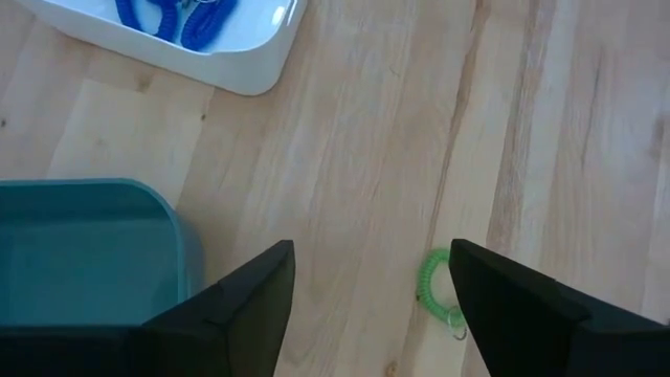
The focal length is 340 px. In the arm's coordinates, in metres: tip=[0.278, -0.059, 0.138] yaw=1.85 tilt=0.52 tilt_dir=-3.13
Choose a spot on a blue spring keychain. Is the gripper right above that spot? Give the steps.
Blue spring keychain: pixel (203, 25)
Going straight down, the gripper lands at: (325, 248)
Error right in the image ~ -0.091 m
Error up in the image ~ 0.162 m
Image right, in the arm's axes = (cos(yaw), sin(yaw)) = (cos(1.85), sin(1.85)) = (-0.276, 0.961)
Image up, in the arm's axes = (-sin(yaw), cos(yaw)) = (-0.961, -0.276)
Move = error right * image right + error up * image up = -0.091 * (-0.276, 0.961) + 0.162 * (-0.961, -0.276) = (-0.131, -0.132) m
Goal = tip + move = (0.278, -0.059) + (-0.131, -0.132) = (0.147, -0.191) m
Distance to move = sqrt((-0.131)**2 + (-0.132)**2) = 0.186 m
Lined up (within 0.02 m)? 0.186 >= 0.02, so no
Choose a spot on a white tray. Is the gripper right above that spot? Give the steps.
White tray: pixel (238, 66)
Going straight down, the gripper lands at: (325, 248)
Error right in the image ~ -0.057 m
Error up in the image ~ 0.108 m
Image right, in the arm's axes = (cos(yaw), sin(yaw)) = (cos(1.85), sin(1.85)) = (-0.276, 0.961)
Image up, in the arm's axes = (-sin(yaw), cos(yaw)) = (-0.961, -0.276)
Move = error right * image right + error up * image up = -0.057 * (-0.276, 0.961) + 0.108 * (-0.961, -0.276) = (-0.088, -0.085) m
Goal = tip + move = (0.278, -0.059) + (-0.088, -0.085) = (0.190, -0.144) m
Distance to move = sqrt((-0.088)**2 + (-0.085)**2) = 0.122 m
Lined up (within 0.02 m)? 0.122 >= 0.02, so no
